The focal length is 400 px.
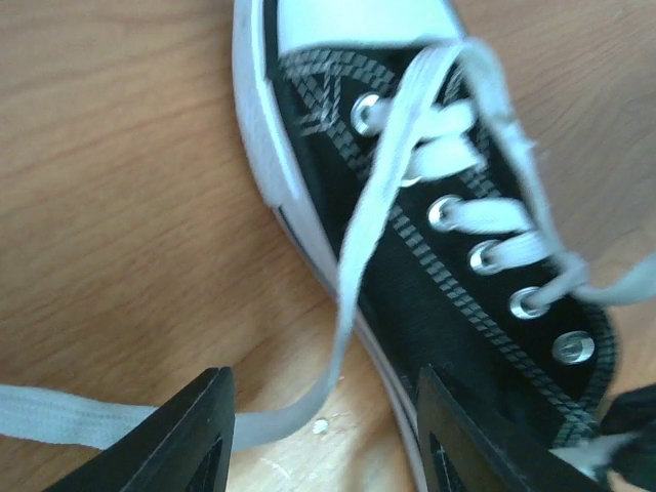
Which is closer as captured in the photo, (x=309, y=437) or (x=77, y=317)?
(x=77, y=317)

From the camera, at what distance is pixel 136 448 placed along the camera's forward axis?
5.9 cm

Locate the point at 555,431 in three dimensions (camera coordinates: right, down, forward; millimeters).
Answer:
(67, 53, 114)

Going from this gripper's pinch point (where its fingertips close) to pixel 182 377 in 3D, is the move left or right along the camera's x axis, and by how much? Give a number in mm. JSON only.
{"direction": "left", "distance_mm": 40}

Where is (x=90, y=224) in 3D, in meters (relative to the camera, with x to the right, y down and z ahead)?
(-0.062, -0.006, 0.106)

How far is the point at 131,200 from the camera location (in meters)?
0.111

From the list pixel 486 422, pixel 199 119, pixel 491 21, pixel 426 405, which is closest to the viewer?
pixel 486 422

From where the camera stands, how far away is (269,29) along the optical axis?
0.333 ft

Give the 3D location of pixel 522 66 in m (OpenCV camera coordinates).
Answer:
(0.097, -0.089, 0.194)

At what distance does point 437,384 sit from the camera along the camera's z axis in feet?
0.274

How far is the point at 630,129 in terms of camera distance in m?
0.229

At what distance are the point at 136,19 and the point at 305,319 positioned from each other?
10.4 cm

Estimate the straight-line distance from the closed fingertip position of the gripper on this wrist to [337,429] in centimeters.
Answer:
4.1

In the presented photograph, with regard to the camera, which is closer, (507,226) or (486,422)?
(486,422)

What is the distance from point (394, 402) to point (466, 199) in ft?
0.236

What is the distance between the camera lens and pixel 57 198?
0.338 ft

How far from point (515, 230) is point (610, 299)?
0.028m

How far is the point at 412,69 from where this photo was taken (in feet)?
0.327

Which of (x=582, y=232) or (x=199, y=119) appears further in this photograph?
(x=582, y=232)

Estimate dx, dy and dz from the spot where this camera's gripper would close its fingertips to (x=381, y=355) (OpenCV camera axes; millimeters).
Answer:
(16, -4, 20)

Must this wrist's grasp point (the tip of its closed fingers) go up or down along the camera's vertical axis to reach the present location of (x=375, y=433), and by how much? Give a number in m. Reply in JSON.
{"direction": "down", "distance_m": 0.028}

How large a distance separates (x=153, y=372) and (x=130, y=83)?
0.268ft

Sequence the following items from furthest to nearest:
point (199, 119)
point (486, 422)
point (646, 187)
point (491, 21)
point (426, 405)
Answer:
1. point (646, 187)
2. point (491, 21)
3. point (199, 119)
4. point (426, 405)
5. point (486, 422)

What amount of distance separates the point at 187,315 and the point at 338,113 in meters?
0.069

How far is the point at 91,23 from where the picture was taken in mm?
112

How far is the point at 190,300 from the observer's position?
0.114 meters
